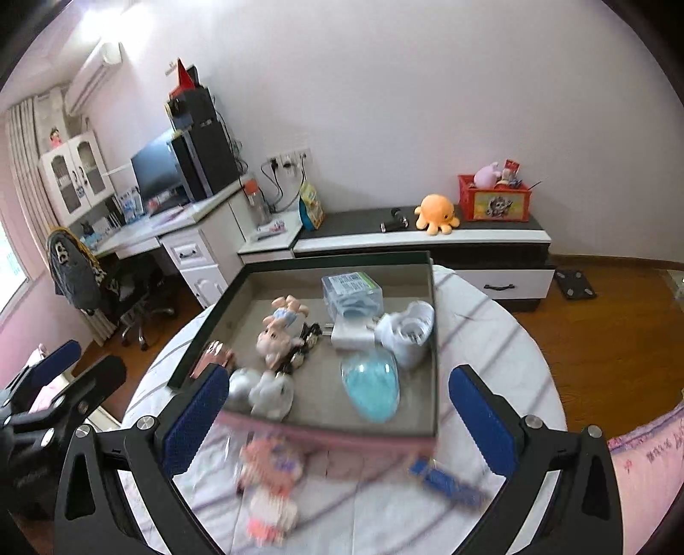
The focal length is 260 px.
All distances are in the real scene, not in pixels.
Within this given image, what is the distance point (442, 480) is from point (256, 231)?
136.8cm

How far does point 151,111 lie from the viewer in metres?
1.096

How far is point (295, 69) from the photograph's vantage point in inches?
36.26

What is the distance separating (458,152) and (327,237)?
780 millimetres

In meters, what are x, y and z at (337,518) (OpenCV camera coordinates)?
(0.000, 0.191, 0.161)

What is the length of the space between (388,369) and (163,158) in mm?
1679

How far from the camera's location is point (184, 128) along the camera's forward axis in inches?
36.55

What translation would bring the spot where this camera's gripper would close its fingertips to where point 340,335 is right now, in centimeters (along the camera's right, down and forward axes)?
(0.3, 1.1, 16.2)

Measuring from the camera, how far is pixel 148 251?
69.69 inches

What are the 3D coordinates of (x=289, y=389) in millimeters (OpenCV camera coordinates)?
(-48, 98, 251)

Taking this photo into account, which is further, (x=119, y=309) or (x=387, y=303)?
(x=119, y=309)

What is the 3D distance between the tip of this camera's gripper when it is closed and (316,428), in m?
0.090

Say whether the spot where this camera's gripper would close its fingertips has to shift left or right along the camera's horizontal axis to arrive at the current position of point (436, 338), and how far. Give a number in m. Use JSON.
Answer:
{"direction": "right", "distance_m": 0.087}

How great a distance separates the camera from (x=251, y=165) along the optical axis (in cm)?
131.5

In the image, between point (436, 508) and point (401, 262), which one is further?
point (401, 262)

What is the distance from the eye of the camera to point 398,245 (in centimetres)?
104.4

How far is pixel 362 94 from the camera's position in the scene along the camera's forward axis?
97.3 cm

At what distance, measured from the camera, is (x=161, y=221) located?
1.140 meters

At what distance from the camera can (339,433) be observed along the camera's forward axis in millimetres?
180

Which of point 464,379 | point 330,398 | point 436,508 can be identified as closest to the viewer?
point 464,379

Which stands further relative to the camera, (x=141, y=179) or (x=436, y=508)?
(x=141, y=179)

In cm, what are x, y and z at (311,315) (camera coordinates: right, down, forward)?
(-3.5, 3.1, 36.1)

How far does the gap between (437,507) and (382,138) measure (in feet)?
4.370

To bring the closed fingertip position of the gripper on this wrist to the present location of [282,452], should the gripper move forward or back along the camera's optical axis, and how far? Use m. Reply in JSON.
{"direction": "forward", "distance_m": 0.068}

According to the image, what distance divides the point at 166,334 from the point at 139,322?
0.281m

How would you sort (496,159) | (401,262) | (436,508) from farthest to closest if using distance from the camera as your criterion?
(496,159)
(401,262)
(436,508)

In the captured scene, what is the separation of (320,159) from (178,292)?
1615 mm
